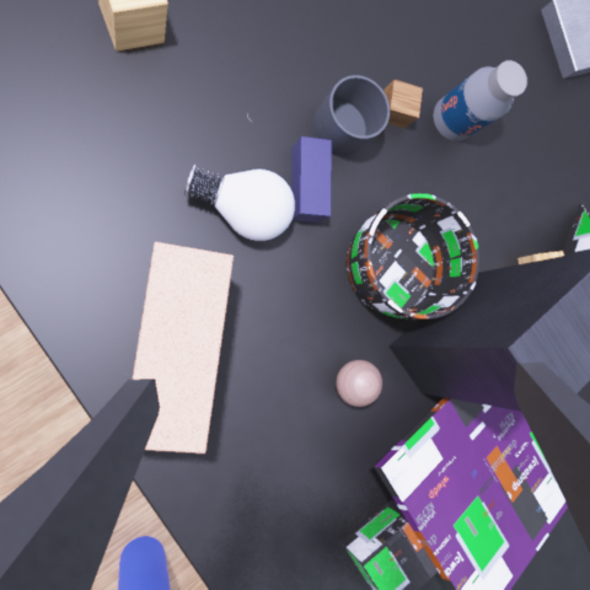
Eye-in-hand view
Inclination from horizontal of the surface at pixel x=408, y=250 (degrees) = 0 deg
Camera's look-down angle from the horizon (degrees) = 74 deg
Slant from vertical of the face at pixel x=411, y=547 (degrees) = 90 deg
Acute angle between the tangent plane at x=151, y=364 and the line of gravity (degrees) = 90 deg
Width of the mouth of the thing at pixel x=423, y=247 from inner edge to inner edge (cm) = 9.8 cm
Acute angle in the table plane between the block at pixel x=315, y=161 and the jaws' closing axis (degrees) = 87 deg
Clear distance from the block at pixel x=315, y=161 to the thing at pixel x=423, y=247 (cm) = 2.9 cm
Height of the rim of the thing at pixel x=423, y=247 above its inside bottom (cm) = 6.4 cm
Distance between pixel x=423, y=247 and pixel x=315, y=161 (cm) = 13.5 cm
